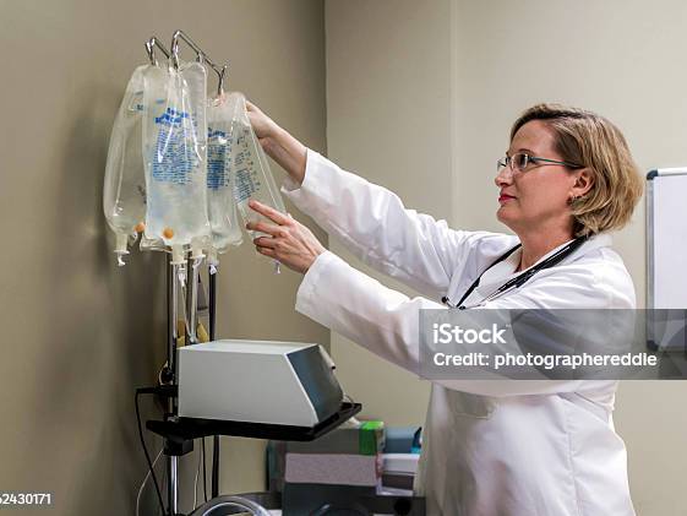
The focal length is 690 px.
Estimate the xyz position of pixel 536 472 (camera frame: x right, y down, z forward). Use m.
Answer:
(0.37, 0.41, 1.31)

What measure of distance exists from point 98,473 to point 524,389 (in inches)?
31.6

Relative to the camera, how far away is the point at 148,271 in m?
1.43

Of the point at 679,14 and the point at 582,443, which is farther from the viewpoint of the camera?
the point at 679,14

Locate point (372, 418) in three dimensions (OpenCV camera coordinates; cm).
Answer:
(11, 61, 261)

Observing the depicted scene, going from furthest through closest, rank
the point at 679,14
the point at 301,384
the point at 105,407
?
the point at 679,14, the point at 105,407, the point at 301,384

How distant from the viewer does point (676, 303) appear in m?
2.33

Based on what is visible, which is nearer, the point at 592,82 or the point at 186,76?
the point at 186,76

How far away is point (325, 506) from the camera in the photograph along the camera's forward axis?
3.85 ft

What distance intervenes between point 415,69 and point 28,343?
6.11 feet

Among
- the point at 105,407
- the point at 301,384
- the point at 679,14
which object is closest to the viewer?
the point at 301,384

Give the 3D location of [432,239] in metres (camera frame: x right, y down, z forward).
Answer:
(0.23, -0.05, 1.76)

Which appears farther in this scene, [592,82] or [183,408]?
[592,82]

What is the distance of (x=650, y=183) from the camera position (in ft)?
7.78

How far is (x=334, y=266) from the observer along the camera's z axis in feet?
4.12

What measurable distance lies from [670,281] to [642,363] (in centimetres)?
30

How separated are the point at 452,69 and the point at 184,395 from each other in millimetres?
1804

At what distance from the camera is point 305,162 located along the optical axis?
158 centimetres

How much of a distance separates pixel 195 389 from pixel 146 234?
265mm

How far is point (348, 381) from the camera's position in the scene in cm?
267

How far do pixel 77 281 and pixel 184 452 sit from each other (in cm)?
37

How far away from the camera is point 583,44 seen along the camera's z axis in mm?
2445

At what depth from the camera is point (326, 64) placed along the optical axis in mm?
2661
